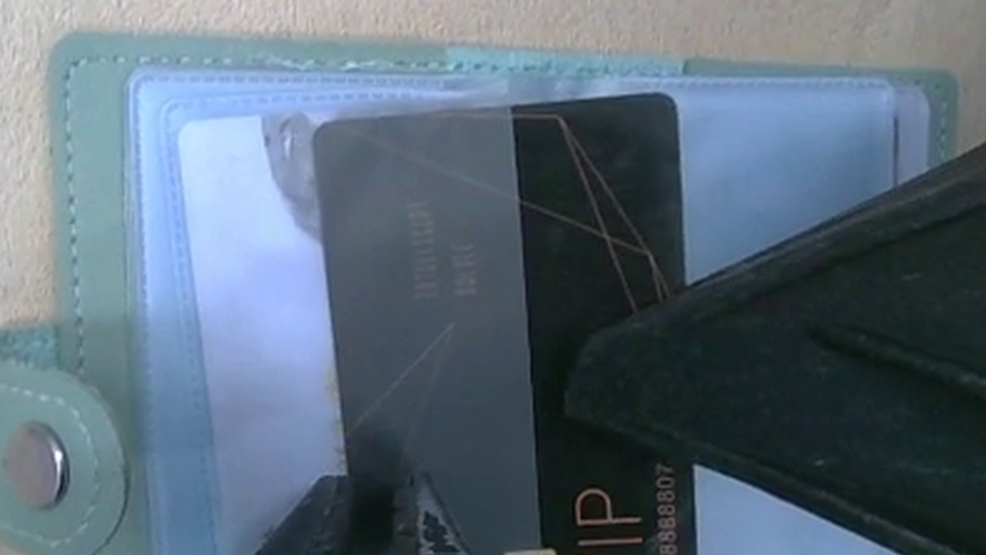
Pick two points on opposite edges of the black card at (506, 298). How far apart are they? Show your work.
Actual size ≈ 6.8 cm
Endpoints: (493, 111), (524, 548)
Size in the image = sqrt((524 - 493)^2 + (548 - 111)^2) = 438 px
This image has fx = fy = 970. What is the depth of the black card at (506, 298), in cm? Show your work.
Depth = focal length * actual size / size in the image = 970 * 6.8 / 438 = 15.1 cm
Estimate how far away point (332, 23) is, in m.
0.15
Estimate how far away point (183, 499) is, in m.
0.15
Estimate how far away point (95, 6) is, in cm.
13.9
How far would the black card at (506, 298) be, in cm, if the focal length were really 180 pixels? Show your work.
Depth = focal length * actual size / size in the image = 180 * 6.8 / 438 = 2.8 cm
